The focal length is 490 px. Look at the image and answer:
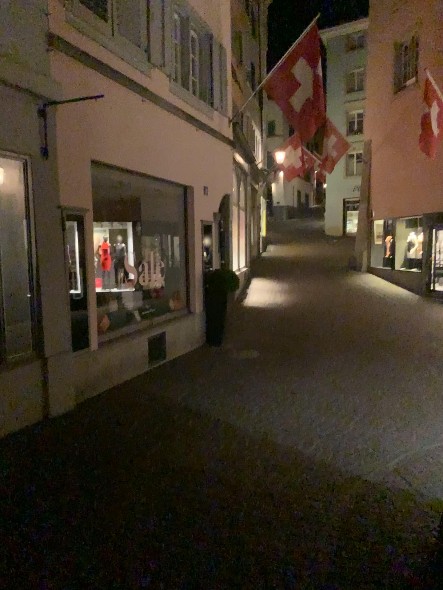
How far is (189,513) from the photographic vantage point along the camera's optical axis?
3.14 metres

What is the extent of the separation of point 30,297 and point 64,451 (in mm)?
1474

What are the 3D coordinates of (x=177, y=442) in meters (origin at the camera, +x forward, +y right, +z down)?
(4.28, -0.37, 1.34)

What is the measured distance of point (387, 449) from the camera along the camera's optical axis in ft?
14.7

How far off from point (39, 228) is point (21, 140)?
0.79 meters

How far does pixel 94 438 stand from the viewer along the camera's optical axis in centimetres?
423

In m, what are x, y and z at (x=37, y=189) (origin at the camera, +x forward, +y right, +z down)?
(4.60, -1.71, -0.93)

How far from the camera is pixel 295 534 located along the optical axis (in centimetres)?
298

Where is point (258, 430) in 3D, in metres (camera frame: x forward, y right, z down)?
(4.70, 0.36, 1.36)

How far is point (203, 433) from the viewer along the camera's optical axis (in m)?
4.54

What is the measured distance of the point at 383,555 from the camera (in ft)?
9.10

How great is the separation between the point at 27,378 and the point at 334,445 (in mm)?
2871

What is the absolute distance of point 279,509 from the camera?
327 centimetres

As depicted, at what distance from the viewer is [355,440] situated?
15.2ft

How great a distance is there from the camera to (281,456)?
4195 millimetres
